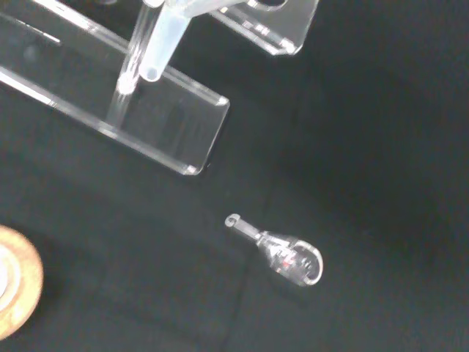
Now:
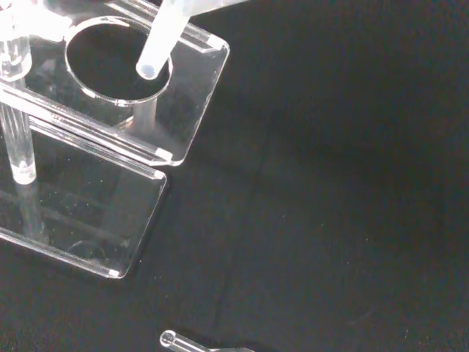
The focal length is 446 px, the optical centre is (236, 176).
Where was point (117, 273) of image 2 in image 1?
[193, 170]
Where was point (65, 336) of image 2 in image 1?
[157, 210]
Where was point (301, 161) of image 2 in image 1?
[330, 107]
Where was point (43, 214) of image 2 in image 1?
[138, 119]
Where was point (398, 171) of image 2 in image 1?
[405, 124]
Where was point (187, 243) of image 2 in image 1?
[243, 157]
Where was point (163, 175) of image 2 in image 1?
[227, 101]
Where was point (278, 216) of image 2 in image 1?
[312, 146]
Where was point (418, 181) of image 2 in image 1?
[421, 134]
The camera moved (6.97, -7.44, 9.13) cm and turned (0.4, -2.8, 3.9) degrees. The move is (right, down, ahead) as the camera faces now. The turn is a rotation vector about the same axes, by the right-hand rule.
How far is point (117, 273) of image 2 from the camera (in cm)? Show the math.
In image 1: (193, 170)
Lens distortion: small
Corrected for the turn = (193, 170) rotated by (-0.4, 2.8, -3.9) degrees = (215, 175)
Shift in x = 215 - 117 = 98 px
Pixels from centre = 215 - 236 = -21 px
Depth = (focal length * move right - pixels from centre * move ahead) / shift = (446 * 6.97 - (-21) * 9.13) / 98 = (3108.62 - (-191.73)) / 98 = 3300.35 / 98 = 33.7 cm
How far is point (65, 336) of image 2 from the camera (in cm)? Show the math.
In image 1: (157, 210)
Lens distortion: small
Corrected for the turn = (157, 210) rotated by (-0.4, 2.8, -3.9) degrees = (182, 217)
Shift in y = 217 - 336 = -119 px
Pixels from centre = 217 - 176 = 41 px
Depth = (focal length * move down - pixels from centre * move ahead) / shift = (446 * (-7.44) - 41 * 9.13) / (-119) = (-3318.24 - 374.33) / (-119) = -3692.57 / (-119) = 31.0 cm
